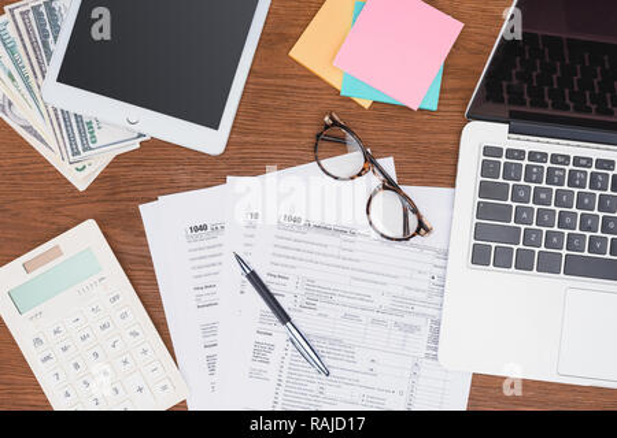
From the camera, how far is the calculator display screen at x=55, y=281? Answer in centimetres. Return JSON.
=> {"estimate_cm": 76.1}
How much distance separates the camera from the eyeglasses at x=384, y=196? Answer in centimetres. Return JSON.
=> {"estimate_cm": 76.5}
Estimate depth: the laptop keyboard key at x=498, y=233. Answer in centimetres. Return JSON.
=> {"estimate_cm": 73.7}
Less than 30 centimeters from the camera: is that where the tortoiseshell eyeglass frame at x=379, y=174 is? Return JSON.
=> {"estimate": false}
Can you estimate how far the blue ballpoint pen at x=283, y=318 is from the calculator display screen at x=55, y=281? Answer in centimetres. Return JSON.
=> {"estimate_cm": 21.2}
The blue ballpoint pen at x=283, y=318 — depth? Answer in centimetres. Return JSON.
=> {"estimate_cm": 75.8}
